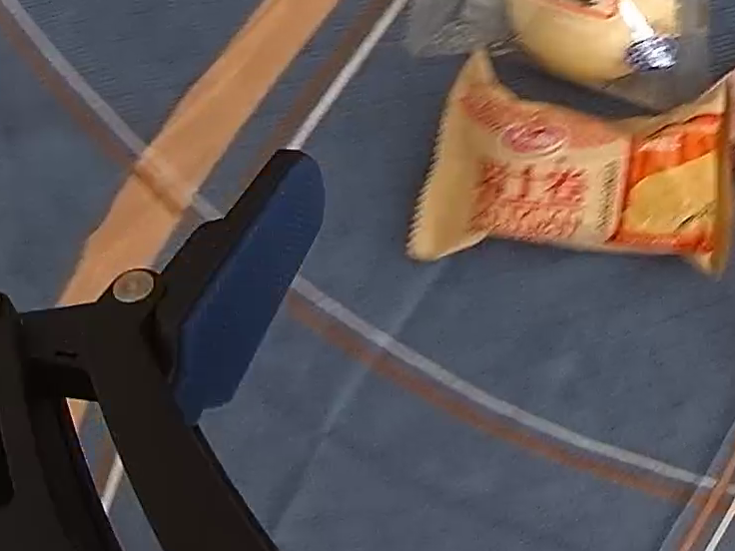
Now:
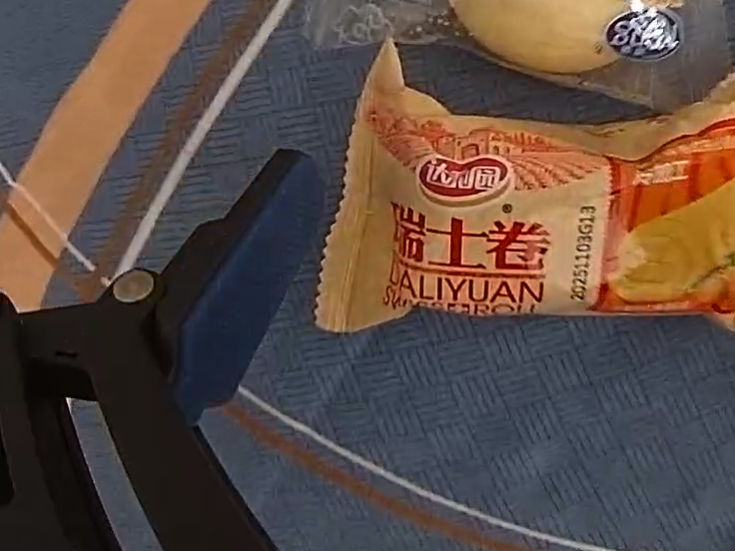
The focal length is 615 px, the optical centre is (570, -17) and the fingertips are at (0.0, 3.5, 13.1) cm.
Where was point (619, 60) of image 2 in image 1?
[632, 73]
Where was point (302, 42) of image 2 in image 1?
[401, 51]
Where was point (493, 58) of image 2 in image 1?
[546, 69]
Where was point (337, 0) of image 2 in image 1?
[434, 22]
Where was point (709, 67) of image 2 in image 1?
[694, 82]
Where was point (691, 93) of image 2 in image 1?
[681, 99]
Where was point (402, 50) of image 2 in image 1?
[488, 57]
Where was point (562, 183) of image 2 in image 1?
[597, 146]
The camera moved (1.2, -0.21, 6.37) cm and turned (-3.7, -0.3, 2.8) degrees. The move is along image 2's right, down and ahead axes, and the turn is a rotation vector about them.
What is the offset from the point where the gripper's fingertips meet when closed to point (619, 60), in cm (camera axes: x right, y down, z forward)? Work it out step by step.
In image 1: (632, 73)
Lens distortion: small
Without the rotation = (632, 73) rotated by (3.7, 0.3, -2.8) degrees = (638, 30)
Parallax in y = 30 - 60 = -30 px
Pixels from centre = 30 - (-17) = 47 px
Depth = (focal length * move down - pixels from centre * move ahead) / parallax = (615 * (-0.21) - 47 * 6.37) / (-30) = (-129.15 - 299.39) / (-30) = -428.54 / (-30) = 14.3 cm
Right of the camera = (x - centre x) * depth / focal length = (619 - 570) * 14.3 / 615 = 1.1 cm
Down from the camera = (y - centre y) * depth / focal length = (60 - (-17)) * 14.3 / 615 = 1.8 cm
Offset = (right, down, depth) - fingertips = (1.1, 1.8, 14.3) - (0.0, 3.5, 13.1) = (1.1, -1.7, 1.2) cm
Would the fingertips close on that exact spot? no
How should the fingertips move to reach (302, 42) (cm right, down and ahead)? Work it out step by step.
In image 1: (401, 51)
Lens distortion: too large to triangulate
Depth ~ 15.1 cm
Right of the camera ~ -7.1 cm
Down from the camera ~ 1.6 cm
Offset = (right, down, depth) - fingertips = (-7.1, 1.6, 15.1) - (0.0, 3.5, 13.1) = (-7.1, -1.9, 2.0) cm
Would the fingertips close on that exact spot? no
